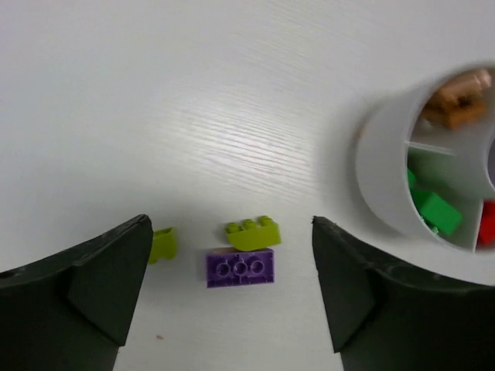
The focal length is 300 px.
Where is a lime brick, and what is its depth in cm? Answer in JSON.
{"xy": [253, 233], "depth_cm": 27.2}
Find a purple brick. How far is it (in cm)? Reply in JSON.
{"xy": [240, 268], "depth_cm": 28.5}
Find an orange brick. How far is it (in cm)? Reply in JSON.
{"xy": [458, 109], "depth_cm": 23.9}
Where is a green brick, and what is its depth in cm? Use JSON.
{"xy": [433, 210], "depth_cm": 23.1}
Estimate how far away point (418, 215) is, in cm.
22.6
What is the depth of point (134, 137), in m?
0.28
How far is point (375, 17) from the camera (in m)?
0.31
